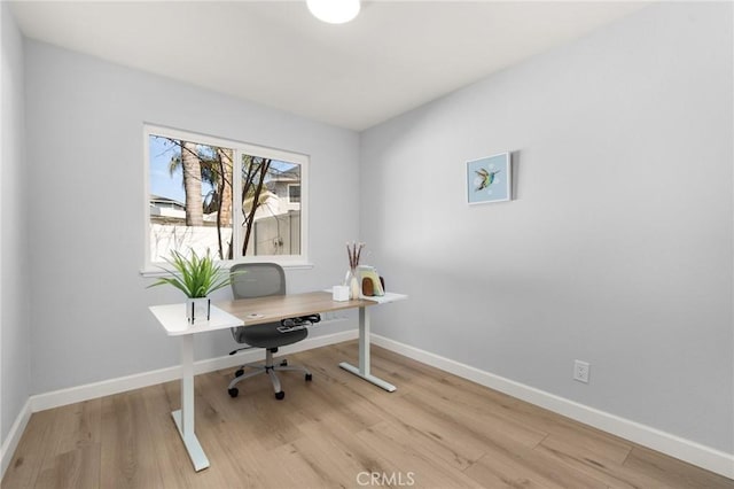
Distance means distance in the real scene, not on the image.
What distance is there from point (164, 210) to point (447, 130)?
2.62 meters

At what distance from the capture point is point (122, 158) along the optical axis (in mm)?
2490

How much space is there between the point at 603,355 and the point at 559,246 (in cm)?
74

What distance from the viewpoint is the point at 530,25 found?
80.6 inches

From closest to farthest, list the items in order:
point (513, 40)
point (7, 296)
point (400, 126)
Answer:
point (7, 296) < point (513, 40) < point (400, 126)

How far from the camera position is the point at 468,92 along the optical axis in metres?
2.81

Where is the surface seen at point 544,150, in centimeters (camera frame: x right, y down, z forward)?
(127, -67, 231)

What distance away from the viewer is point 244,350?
122 inches

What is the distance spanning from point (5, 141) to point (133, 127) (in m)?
0.88

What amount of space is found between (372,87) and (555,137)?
1.56 m

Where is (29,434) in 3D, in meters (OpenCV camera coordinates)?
(-2.03, 1.14, 1.93)

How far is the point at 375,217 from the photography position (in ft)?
12.4

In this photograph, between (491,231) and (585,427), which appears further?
(491,231)

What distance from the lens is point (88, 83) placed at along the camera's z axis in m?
2.37

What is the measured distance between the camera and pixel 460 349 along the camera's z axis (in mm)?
2857

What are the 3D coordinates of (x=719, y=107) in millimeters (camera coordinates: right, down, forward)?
(1812, -704, 1654)

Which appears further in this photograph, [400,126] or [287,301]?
[400,126]

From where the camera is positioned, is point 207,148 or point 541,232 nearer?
point 541,232

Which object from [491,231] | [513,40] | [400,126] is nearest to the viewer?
[513,40]

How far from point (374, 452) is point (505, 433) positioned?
838 millimetres

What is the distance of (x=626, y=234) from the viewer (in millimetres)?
1942

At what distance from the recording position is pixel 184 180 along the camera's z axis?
9.52ft

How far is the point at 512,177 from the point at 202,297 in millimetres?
2325
